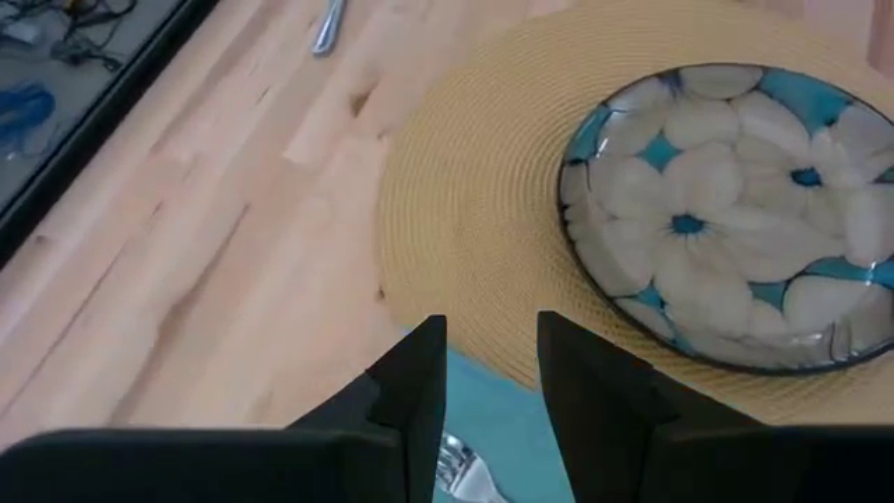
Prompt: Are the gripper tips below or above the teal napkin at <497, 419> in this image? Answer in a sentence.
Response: The gripper tips appear above the teal napkin at <497, 419> in the image.

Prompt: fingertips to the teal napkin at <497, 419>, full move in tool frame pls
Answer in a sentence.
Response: The TCP reaches the teal napkin at <497, 419> after a tool-frame translation of 1.6 cm to the right, 11.7 cm down and 11.0 cm forward.

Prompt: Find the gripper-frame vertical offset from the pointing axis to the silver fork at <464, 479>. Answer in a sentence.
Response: For the arm to point straight at the silver fork at <464, 479>, its up/down shift in gripper coordinates is 14.2 cm down.

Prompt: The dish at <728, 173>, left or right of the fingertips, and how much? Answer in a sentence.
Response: The off-center distance of the dish at <728, 173> from the gripper centerline is 17.2 cm to the right.

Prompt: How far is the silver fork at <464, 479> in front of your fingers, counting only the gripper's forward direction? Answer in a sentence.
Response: The gripper's remaining advance to be level with the silver fork at <464, 479> is 9.2 cm.

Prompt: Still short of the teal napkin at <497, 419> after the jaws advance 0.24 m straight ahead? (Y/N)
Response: N

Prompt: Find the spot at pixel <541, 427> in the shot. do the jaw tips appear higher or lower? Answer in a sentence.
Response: The jaw tips are higher in the shot.

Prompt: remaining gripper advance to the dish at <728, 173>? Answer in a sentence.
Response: Looking down the gripper's axis, the fingertips are behind the dish at <728, 173> by 20.2 cm.

